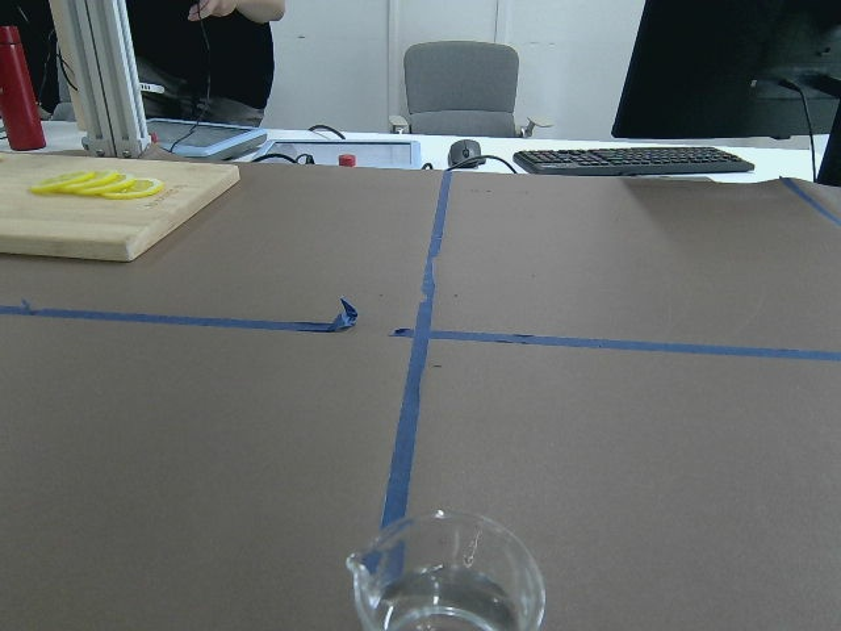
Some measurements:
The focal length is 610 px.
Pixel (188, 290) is 0.000 m above the tabletop.
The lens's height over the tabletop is 0.201 m.
